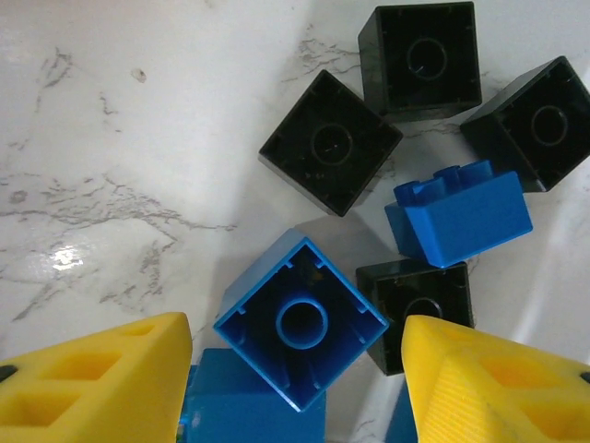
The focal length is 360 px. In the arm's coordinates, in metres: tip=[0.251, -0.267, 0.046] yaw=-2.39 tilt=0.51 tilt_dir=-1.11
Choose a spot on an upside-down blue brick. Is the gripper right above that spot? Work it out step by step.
Upside-down blue brick: pixel (300, 318)
Where the gripper would land: (297, 332)
Error right in the picture ≈ 0.001 m
Error up in the picture ≈ 0.001 m
Picture right, in the arm's axes = (cos(yaw), sin(yaw)) = (cos(-2.39), sin(-2.39)) = (-0.731, -0.683)
Picture up, in the arm's axes = (-sin(yaw), cos(yaw)) = (0.683, -0.731)
Move = error right × picture right + error up × picture up = 0.001 × (-0.731, -0.683) + 0.001 × (0.683, -0.731) = (0.000, -0.001) m
Goal = tip + move = (0.251, -0.267) + (0.000, -0.001) = (0.251, -0.268) m
Distance to move = √(0.000² + (-0.001)²) = 0.001 m
Lined up (within 0.02 m)? 0.001 < 0.02, so yes
